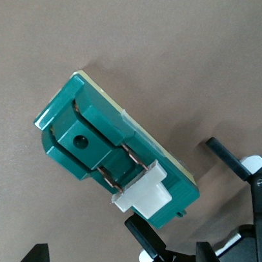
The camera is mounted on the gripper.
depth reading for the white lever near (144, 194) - 15.5cm
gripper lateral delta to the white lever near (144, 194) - 1.4cm to the right
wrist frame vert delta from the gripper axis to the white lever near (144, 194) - 3.7cm up
